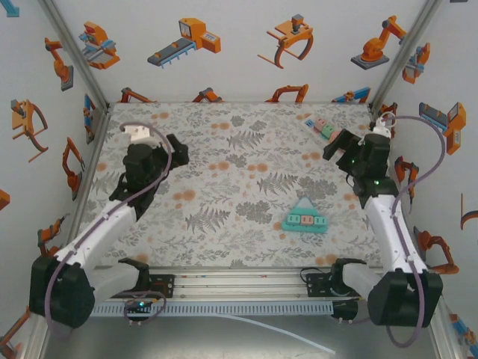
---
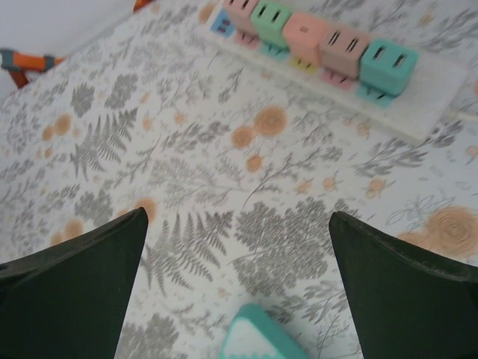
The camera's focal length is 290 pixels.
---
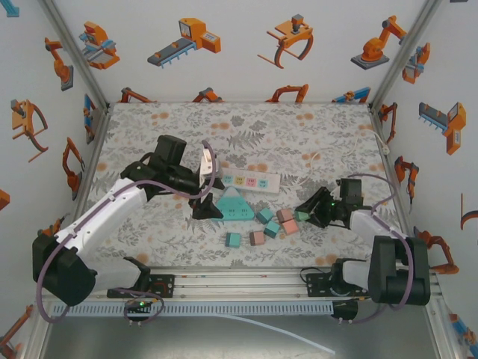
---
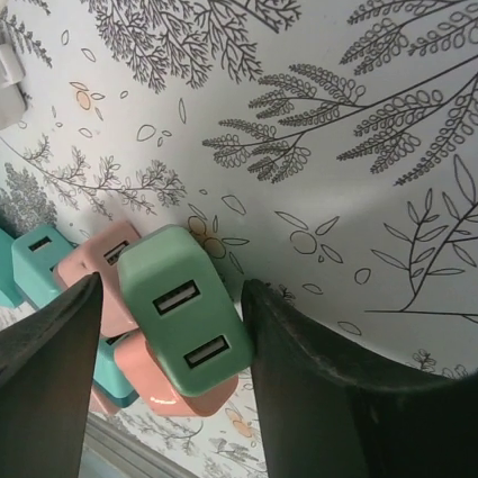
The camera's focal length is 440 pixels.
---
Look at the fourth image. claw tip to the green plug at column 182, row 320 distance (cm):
2
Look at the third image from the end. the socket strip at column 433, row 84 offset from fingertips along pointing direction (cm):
16
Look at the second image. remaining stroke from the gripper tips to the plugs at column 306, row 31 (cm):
21
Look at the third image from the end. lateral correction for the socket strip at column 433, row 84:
right
